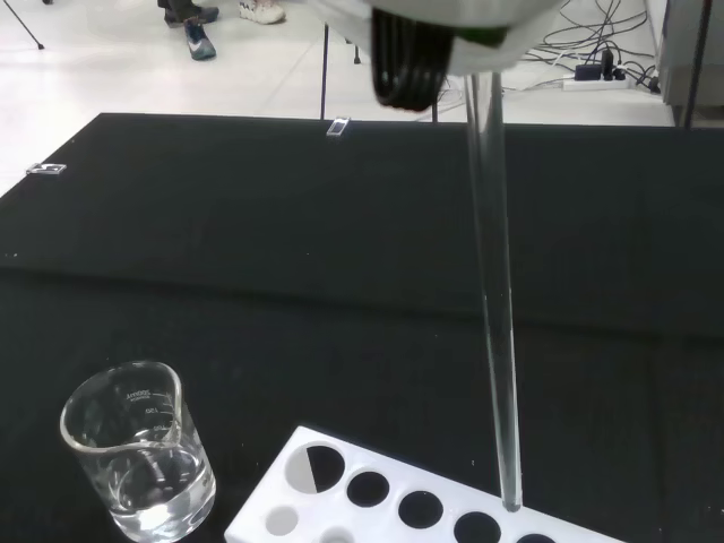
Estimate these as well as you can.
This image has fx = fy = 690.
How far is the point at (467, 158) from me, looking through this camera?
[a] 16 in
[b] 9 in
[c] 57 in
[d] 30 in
d
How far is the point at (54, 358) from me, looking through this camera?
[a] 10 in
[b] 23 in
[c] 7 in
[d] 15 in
b
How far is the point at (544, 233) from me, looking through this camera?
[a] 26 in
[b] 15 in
a
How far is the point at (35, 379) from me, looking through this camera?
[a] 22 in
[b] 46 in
a
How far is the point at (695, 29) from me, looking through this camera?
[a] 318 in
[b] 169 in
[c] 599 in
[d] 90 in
d
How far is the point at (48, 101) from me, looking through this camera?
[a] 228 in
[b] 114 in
b
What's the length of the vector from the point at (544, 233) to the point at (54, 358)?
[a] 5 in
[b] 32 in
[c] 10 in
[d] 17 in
d
